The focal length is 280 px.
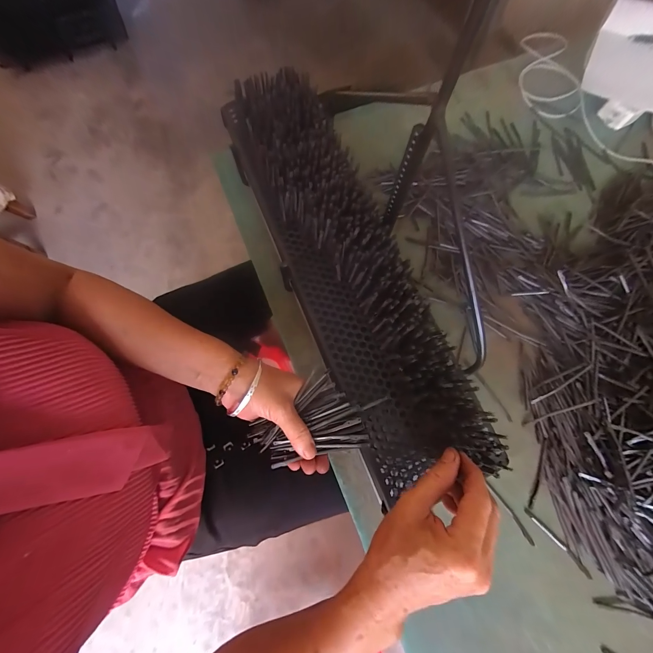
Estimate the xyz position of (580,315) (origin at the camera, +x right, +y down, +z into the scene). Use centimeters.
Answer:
(37.5, -1.6, 40.8)

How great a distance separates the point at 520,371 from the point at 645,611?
0.965 feet

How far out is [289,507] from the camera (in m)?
0.410

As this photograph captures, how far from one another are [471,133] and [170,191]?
1.173 m

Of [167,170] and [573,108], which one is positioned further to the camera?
[167,170]

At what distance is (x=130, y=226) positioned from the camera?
3.987 feet

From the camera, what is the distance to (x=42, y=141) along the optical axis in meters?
1.317

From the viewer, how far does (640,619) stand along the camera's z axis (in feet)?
1.067

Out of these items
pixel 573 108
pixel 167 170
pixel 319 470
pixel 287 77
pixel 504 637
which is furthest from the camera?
pixel 167 170

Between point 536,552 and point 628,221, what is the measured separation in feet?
1.746

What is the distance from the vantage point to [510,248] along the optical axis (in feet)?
1.499

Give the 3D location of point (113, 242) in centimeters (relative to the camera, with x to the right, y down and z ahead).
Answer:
(-94.8, -37.5, 123.3)

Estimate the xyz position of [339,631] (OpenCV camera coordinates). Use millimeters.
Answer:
(9, 219, 199)

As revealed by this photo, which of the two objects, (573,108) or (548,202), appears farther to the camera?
(573,108)

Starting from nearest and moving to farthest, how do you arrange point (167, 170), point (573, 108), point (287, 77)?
point (287, 77)
point (573, 108)
point (167, 170)

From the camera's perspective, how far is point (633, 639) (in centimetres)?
32.0

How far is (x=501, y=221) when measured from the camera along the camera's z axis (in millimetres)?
469

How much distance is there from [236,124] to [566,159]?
60.2cm

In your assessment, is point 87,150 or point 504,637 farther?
point 87,150

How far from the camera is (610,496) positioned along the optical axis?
34.4 centimetres

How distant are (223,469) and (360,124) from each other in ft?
1.995

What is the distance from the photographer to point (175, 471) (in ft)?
1.082

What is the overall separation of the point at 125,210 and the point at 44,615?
1.474 metres
